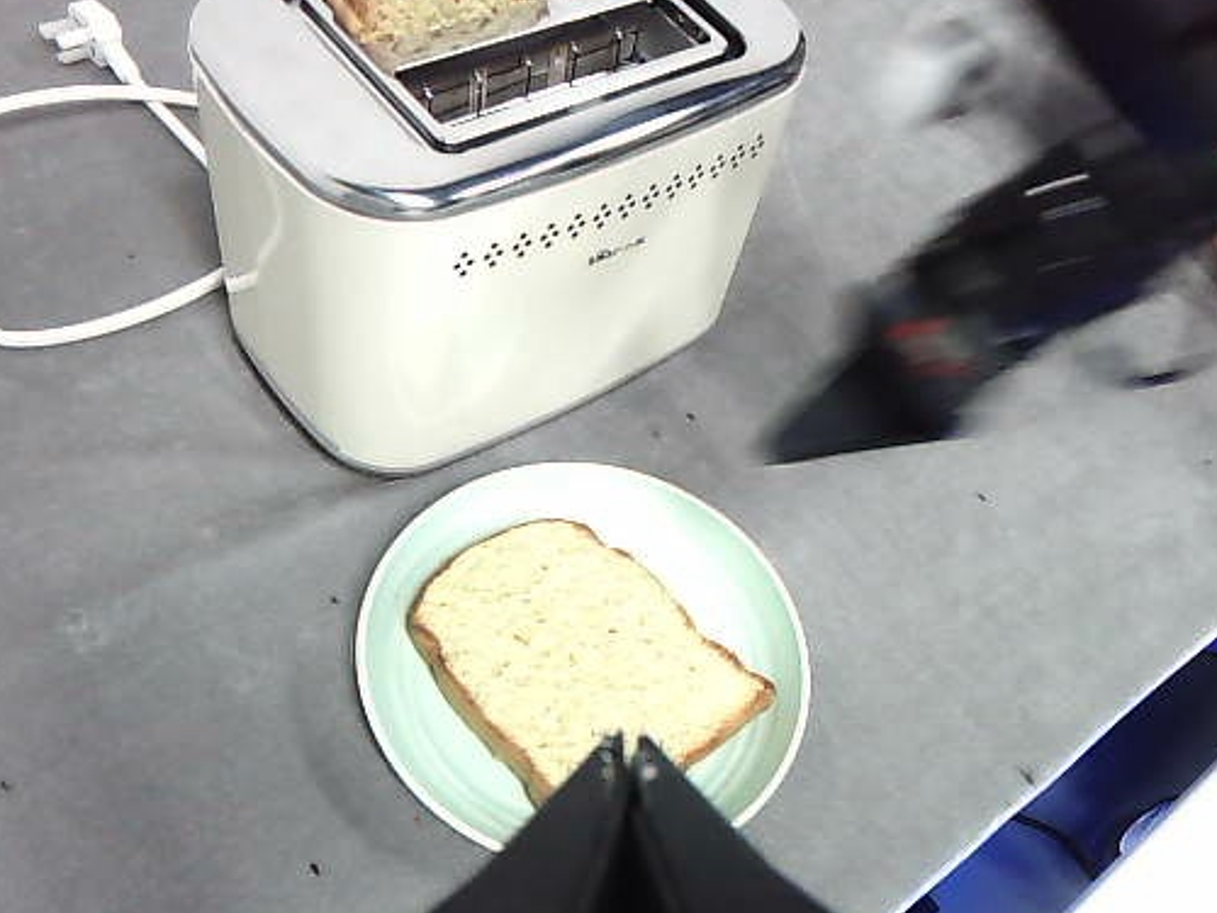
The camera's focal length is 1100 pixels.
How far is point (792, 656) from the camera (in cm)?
49.6
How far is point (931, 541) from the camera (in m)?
0.579
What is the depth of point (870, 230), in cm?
70.7
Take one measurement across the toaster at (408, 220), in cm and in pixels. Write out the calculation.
Real size: about 24.6 cm
Edges: (215, 220), (750, 220)
Apparent size = 750 - 215 = 535 px
